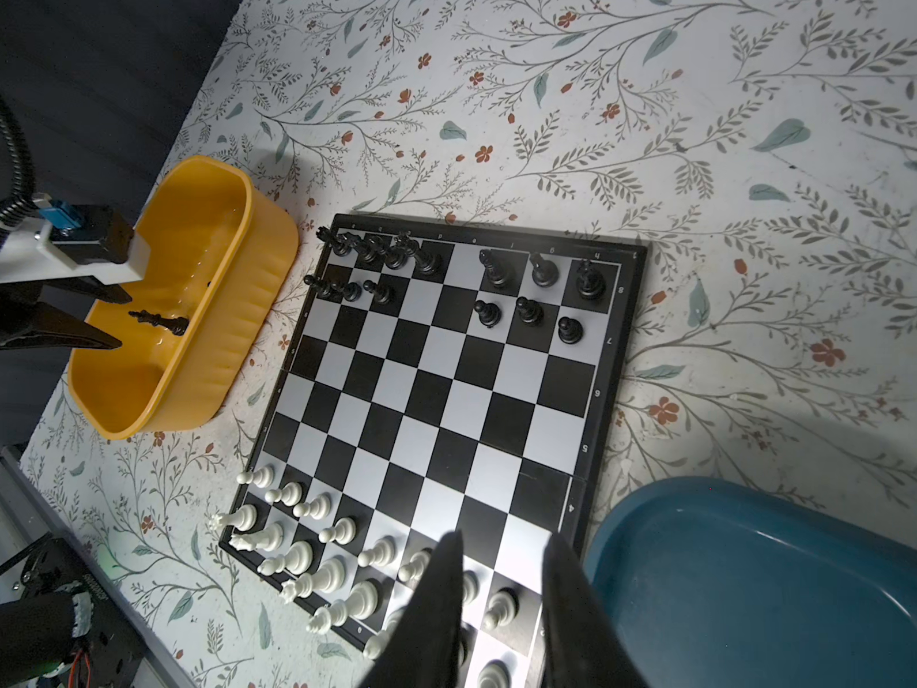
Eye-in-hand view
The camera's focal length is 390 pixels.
**In gripper-forward terms, how far away is the board @ [443, 386] from the tips?**
Close to 170 millimetres.

**What lateral and vertical jog brings the TCP onto the line toward the teal tray @ [809, 594]?**
Jog 151 millimetres to the right and 104 millimetres down.

**How far does the TCP still need to travel forward to reach the level of the teal tray @ [809, 594]?**
Approx. 52 millimetres.

**sideways offset the board @ [443, 386] vs gripper**
It's 41 millimetres to the left.

